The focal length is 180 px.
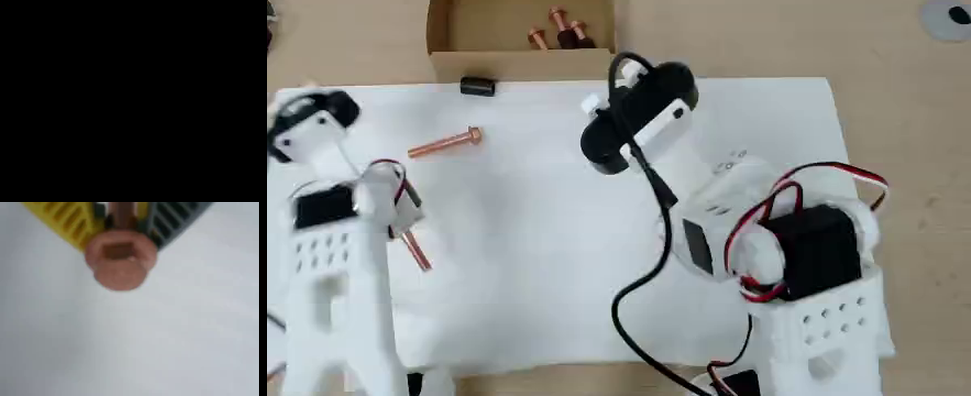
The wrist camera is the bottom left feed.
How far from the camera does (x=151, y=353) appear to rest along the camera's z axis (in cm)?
20.9

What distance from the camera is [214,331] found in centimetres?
21.3

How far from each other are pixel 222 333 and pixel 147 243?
0.595 feet

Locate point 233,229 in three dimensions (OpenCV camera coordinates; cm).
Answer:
(12.1, -7.6, 20.6)

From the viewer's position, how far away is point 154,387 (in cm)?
21.1

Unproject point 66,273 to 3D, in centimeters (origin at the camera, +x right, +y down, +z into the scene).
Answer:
(-6.3, -2.4, 19.8)

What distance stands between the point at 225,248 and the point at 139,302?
114 mm

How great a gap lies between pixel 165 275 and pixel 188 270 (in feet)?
0.087

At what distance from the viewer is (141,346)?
0.208 metres

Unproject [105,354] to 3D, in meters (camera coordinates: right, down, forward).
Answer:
(-0.022, 0.065, 0.206)

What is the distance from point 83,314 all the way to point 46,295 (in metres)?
0.044

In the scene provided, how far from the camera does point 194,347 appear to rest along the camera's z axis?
213 millimetres

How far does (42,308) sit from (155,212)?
165 millimetres

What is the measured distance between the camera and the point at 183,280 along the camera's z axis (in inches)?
8.16

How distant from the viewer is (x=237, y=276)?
0.211 m

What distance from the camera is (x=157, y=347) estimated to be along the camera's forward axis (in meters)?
0.210

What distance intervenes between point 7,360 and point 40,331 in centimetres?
4.8

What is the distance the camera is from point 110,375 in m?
0.207
